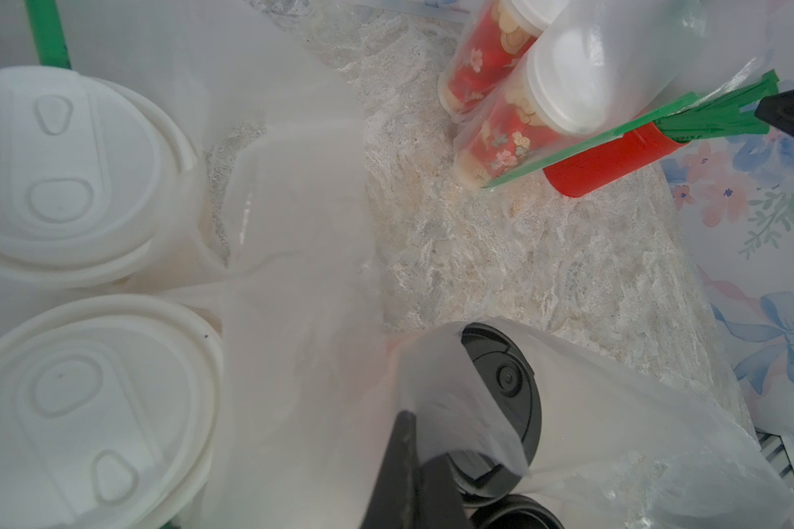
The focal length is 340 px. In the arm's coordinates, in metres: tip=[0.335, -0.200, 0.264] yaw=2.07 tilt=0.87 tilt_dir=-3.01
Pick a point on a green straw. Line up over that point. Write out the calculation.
Green straw: at (54, 47)
Spot straight below the gripper: (315, 376)
Gap right in the picture ≈ -0.143 m
Gap up in the picture ≈ 0.136 m
Picture right, in the arm's axes = (cos(yaw), sin(yaw)) = (cos(2.07), sin(2.07)) = (-0.479, 0.878)
Picture up, in the arm's axes = (-sin(yaw), cos(yaw)) = (-0.878, -0.479)
Move = gap right × picture right + gap up × picture up = -0.143 × (-0.479, 0.878) + 0.136 × (-0.878, -0.479) = (-0.051, -0.191) m
New position = tip + move = (0.335, -0.200) + (-0.051, -0.191) = (0.284, -0.391) m
Length of the move = √((-0.051)² + (-0.191)²) = 0.198 m
Lined up before the move (within 0.02 m)? 0.198 ≥ 0.02, so no
